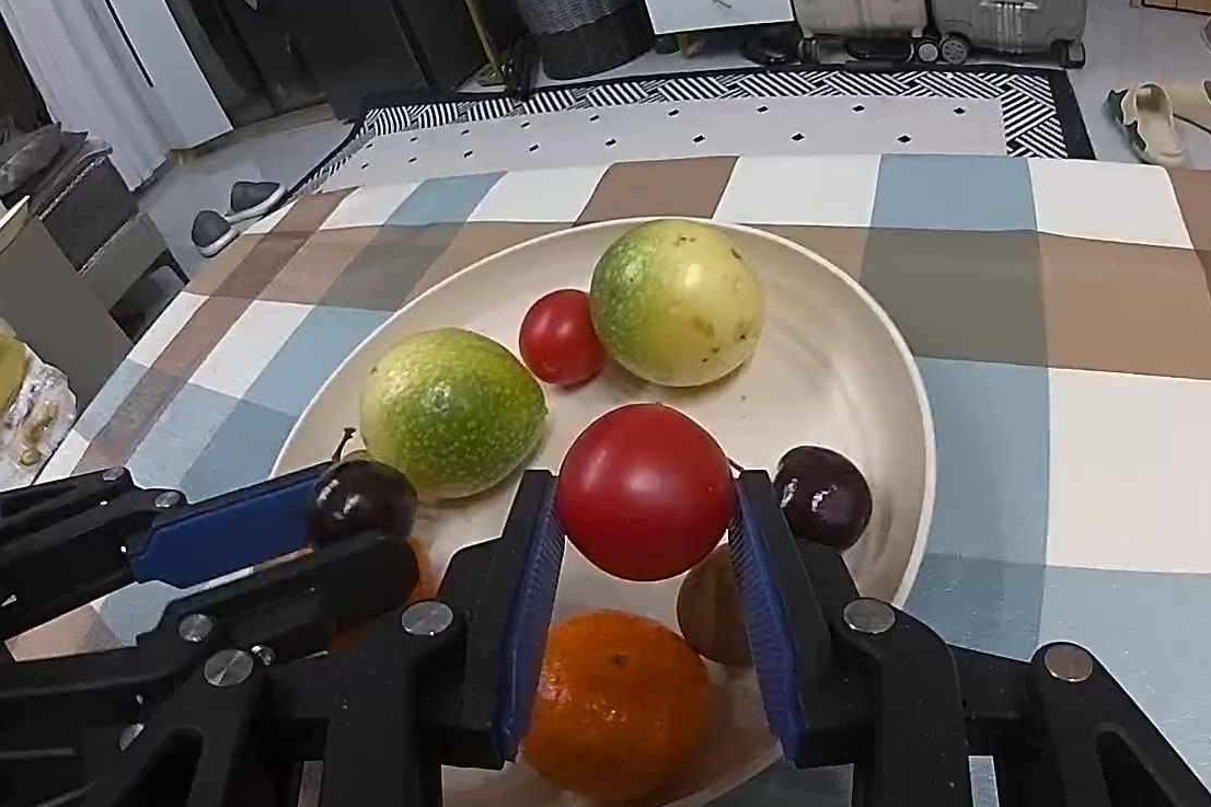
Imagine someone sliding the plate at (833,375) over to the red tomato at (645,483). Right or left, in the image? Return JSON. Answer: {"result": "left"}
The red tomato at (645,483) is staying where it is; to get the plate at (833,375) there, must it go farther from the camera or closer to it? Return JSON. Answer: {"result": "closer"}
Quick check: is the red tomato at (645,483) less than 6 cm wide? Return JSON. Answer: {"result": true}
